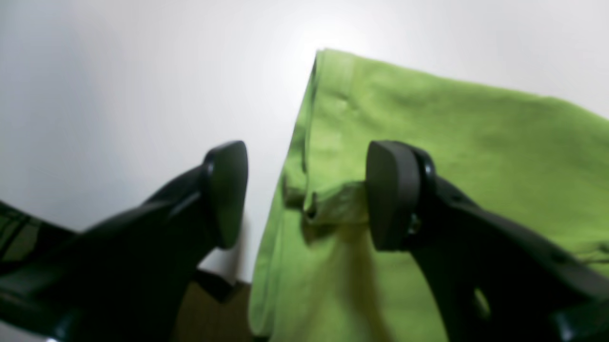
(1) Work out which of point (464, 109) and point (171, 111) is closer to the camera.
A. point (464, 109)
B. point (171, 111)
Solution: A.
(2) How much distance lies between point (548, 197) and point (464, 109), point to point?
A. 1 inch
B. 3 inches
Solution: B.
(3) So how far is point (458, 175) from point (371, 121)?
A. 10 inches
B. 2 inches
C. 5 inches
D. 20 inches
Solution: B.
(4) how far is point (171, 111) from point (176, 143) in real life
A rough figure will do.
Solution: 1 inch
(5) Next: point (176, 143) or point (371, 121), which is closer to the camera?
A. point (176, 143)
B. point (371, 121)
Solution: B.
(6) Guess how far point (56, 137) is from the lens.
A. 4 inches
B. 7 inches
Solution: B.
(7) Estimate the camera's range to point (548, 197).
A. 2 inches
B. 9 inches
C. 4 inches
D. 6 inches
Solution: D.
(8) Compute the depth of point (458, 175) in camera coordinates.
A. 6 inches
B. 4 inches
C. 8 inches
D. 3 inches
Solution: A.
